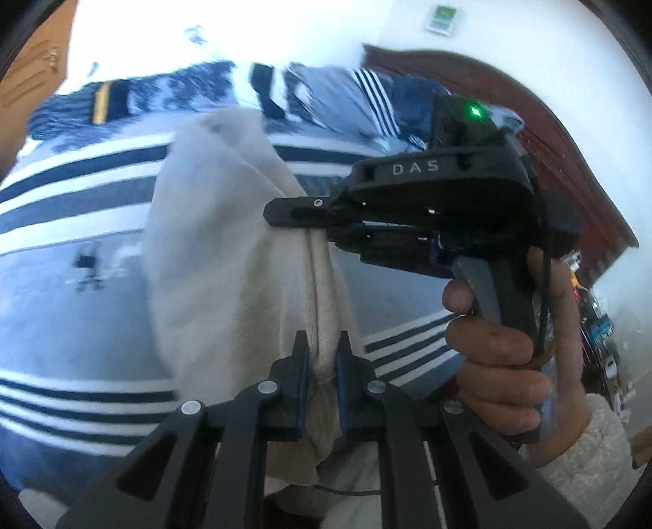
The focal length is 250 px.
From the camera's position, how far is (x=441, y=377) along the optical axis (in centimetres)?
34.2

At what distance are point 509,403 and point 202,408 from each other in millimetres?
138

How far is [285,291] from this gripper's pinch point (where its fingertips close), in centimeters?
3.8

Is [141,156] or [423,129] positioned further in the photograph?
[423,129]

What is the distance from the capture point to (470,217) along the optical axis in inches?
3.52

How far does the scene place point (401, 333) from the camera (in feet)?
1.22

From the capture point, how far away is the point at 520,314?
9.0cm

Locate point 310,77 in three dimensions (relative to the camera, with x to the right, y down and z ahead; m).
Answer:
(-0.039, -0.688, 0.685)

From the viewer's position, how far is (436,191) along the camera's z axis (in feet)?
0.26

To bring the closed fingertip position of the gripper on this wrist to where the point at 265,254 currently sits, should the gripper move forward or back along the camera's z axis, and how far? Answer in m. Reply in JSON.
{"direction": "forward", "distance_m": 0.023}

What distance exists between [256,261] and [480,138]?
6.03 inches

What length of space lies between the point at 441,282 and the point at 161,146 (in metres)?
0.75

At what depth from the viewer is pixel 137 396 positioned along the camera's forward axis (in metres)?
0.19

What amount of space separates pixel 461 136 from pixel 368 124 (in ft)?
2.60

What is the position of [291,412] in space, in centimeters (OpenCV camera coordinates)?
(-1.0, 4.5, 7.2)

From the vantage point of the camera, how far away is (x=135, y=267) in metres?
0.28

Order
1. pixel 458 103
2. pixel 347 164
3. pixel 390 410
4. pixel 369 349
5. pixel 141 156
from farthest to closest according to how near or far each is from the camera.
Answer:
pixel 347 164
pixel 141 156
pixel 369 349
pixel 458 103
pixel 390 410

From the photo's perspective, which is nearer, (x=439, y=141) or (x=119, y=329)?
(x=439, y=141)

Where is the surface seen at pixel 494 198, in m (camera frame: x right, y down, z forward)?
(0.062, -0.027, 0.072)

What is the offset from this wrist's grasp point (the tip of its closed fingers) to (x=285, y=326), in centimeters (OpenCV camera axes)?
(-2.1, -0.3, 1.5)

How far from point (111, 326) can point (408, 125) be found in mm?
1015

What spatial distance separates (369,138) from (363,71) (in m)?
0.28

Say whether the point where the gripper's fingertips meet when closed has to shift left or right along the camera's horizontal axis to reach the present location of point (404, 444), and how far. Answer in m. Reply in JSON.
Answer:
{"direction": "right", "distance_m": 0.022}

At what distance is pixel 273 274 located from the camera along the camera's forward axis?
153 mm

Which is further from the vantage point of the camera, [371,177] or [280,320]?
[280,320]

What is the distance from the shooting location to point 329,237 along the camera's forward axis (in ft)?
0.47

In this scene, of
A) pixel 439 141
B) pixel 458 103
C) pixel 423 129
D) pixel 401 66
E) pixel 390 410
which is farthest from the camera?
pixel 401 66
